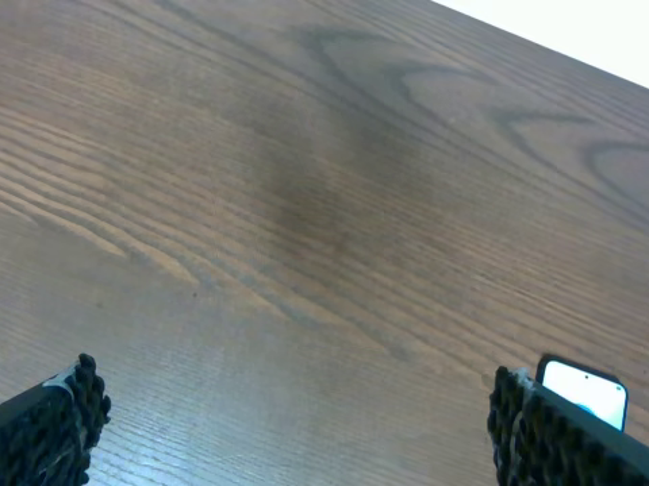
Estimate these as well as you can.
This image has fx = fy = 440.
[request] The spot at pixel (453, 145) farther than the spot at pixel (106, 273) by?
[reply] Approx. 8.3 cm.
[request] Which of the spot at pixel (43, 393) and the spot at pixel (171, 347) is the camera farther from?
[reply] The spot at pixel (171, 347).
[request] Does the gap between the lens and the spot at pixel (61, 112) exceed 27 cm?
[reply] Yes.
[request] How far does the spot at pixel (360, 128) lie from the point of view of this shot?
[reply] Approx. 40.1 cm.
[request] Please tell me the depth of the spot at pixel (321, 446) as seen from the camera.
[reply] Approx. 32.8 cm.
